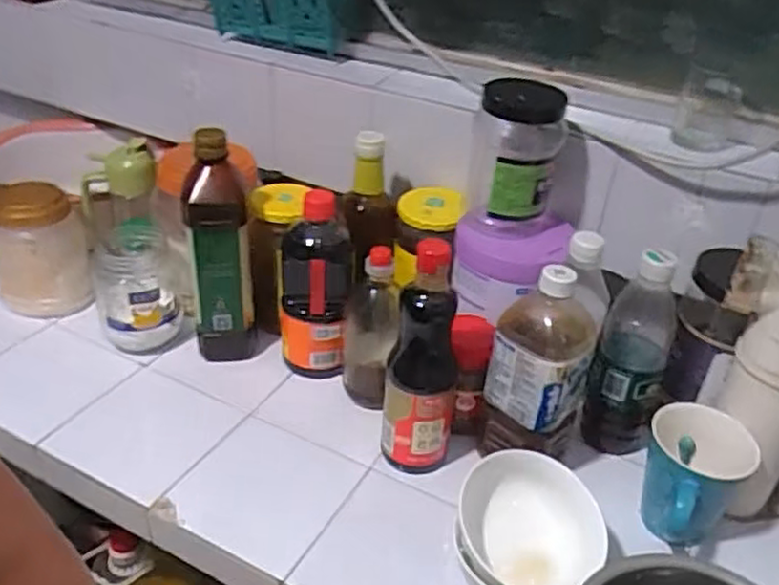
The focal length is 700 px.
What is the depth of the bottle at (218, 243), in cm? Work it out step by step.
Opposite edges: (210, 126), (223, 361)
Physical size ≈ 25.9 cm
Apparent size = √((223 - 210)² + (361 - 126)²) = 235 px
Distance from the camera = focal length × physical size / apparent size = 700 × 25.9 / 235 = 77.1 cm
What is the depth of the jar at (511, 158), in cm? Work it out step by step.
Opposite edges: (527, 79), (507, 220)
Physical size ≈ 14.6 cm
Apparent size = √((527 - 507)² + (220 - 79)²) = 142 px
Distance from the camera = focal length × physical size / apparent size = 700 × 14.6 / 142 = 72.0 cm
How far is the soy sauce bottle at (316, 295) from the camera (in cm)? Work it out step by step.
Opposite edges: (318, 188), (313, 377)
Physical size ≈ 20.9 cm
Apparent size = √((318 - 313)² + (377 - 188)²) = 189 px
Distance from the camera = focal length × physical size / apparent size = 700 × 20.9 / 189 = 77.4 cm
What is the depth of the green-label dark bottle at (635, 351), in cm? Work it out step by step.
Opposite edges: (659, 249), (608, 454)
Physical size ≈ 21.1 cm
Apparent size = √((659 - 608)² + (454 - 249)²) = 211 px
Distance from the camera = focal length × physical size / apparent size = 700 × 21.1 / 211 = 70.0 cm
